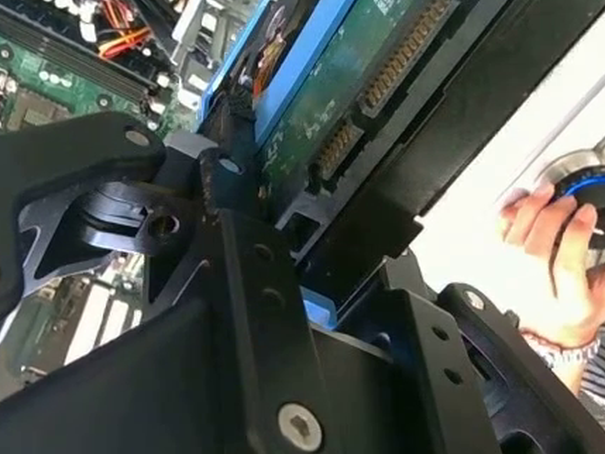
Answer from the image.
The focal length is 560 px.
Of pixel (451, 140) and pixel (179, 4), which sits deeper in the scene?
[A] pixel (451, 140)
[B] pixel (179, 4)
B

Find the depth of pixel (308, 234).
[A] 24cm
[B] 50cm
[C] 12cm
C

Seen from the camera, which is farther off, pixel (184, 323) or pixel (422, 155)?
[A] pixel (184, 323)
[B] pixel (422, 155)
B

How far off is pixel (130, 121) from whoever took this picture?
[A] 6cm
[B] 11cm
B

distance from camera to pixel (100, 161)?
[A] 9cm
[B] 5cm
A

